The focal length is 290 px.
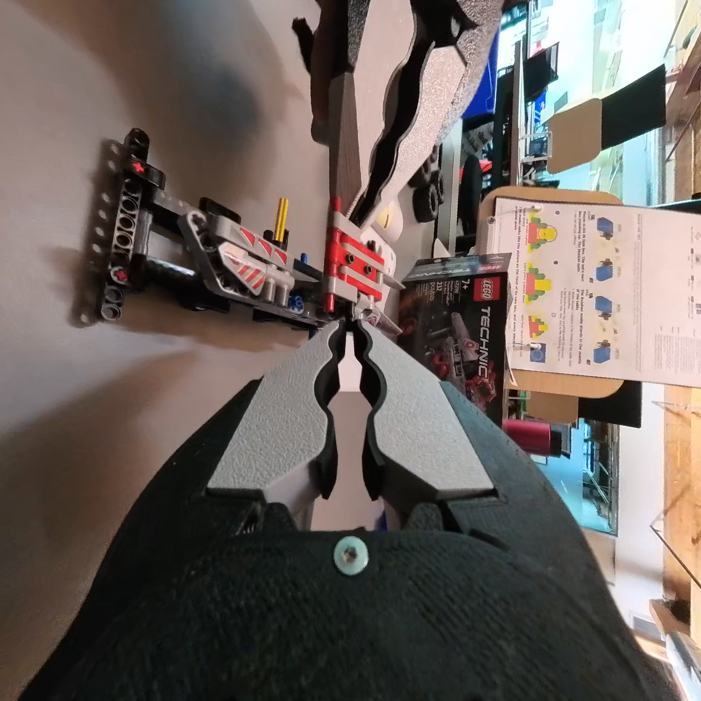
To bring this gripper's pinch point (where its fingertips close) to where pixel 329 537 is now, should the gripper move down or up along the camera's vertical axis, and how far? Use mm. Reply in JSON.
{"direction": "down", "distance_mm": 48}

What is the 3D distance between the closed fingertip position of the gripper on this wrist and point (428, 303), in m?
0.284

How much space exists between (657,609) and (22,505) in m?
8.070

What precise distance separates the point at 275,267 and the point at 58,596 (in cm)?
17.0

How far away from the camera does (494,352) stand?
360mm

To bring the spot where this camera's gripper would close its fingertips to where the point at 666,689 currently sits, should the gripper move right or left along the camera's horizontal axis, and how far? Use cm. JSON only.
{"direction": "right", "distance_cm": 4.3}

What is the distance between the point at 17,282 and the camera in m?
0.113

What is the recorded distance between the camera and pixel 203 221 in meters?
0.120

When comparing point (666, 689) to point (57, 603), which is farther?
point (57, 603)

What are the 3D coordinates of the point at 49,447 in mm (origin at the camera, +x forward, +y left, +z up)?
(122, 125, -40)

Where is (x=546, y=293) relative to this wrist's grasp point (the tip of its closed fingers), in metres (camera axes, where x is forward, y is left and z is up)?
(0.323, -0.316, 0.077)

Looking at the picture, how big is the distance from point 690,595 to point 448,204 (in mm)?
7609

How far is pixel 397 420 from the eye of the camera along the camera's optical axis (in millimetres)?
80

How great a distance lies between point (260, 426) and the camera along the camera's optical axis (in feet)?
0.257

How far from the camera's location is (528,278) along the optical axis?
480 millimetres

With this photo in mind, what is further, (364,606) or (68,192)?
(68,192)

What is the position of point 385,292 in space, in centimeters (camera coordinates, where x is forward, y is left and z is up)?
(37.6, -4.5, 7.4)

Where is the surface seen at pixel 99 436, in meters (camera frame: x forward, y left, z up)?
(0.136, 0.116, -0.040)

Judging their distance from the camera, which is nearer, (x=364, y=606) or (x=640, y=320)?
(x=364, y=606)

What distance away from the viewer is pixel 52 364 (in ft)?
0.399

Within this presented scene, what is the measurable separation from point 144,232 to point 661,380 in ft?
2.190

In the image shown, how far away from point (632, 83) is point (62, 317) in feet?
7.872

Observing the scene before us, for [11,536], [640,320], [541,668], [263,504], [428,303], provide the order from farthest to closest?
[640,320], [428,303], [11,536], [263,504], [541,668]

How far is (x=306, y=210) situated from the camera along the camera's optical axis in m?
0.253

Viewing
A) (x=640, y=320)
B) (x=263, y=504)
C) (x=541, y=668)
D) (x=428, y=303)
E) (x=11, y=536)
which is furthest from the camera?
(x=640, y=320)

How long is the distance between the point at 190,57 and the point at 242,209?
0.079m

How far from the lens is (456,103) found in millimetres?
157
